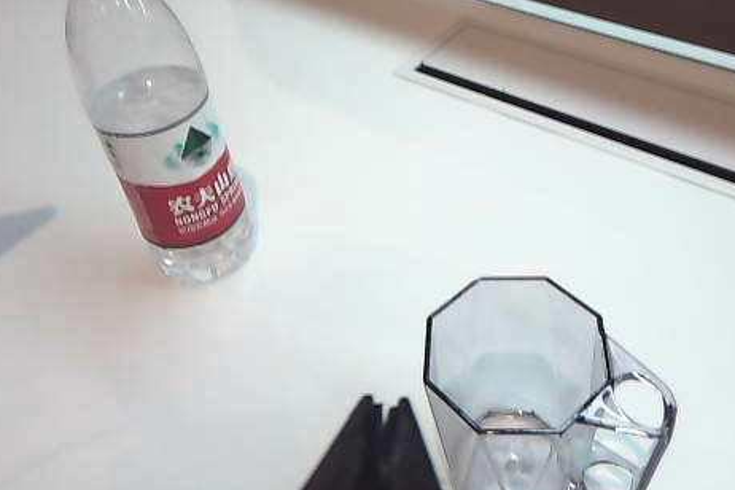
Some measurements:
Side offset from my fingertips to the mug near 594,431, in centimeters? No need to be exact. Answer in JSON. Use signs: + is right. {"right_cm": 6}
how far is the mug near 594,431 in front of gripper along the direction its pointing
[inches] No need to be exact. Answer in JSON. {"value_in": 5}
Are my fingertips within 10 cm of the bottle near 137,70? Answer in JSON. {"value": false}
